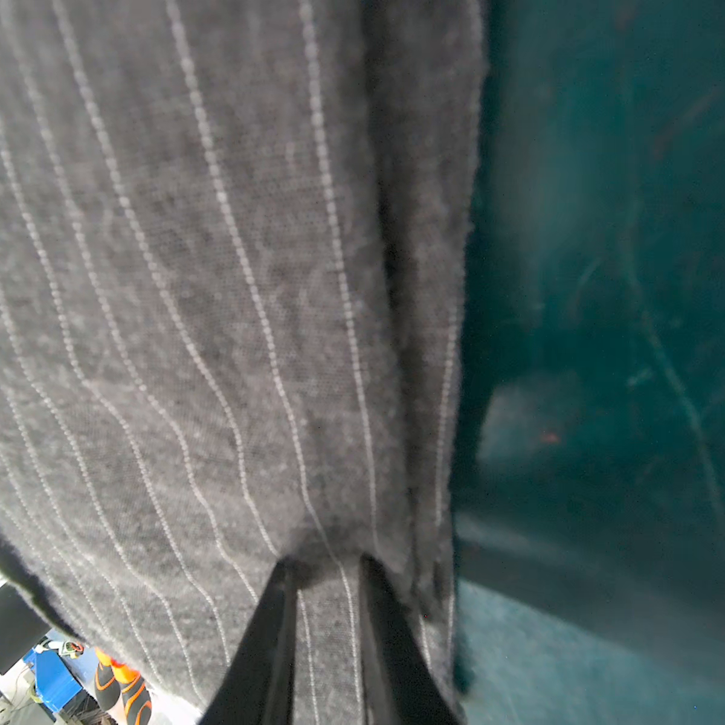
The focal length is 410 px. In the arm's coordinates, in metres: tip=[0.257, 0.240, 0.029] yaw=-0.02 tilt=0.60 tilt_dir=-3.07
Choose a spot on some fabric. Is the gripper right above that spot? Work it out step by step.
Fabric: at (134, 209)
Going straight down, the gripper lands at: (307, 584)
Offset right in the image ≈ -0.020 m
Offset up in the image ≈ 0.079 m
Image right, in the arm's axes = (cos(yaw), sin(yaw)) = (cos(-0.02), sin(-0.02)) = (1.000, -0.020)
Image up, in the arm's axes = (-sin(yaw), cos(yaw)) = (0.020, 1.000)
Move = offset right · image right + offset up · image up = -0.020 · (1.000, -0.020) + 0.079 · (0.020, 1.000) = (-0.018, 0.079) m
Goal = tip + move = (0.257, 0.240) + (-0.018, 0.079) = (0.239, 0.319) m
Length of the move = √((-0.018)² + 0.079²) = 0.081 m
Lined up (within 0.02 m)? 0.081 ≥ 0.02, so no
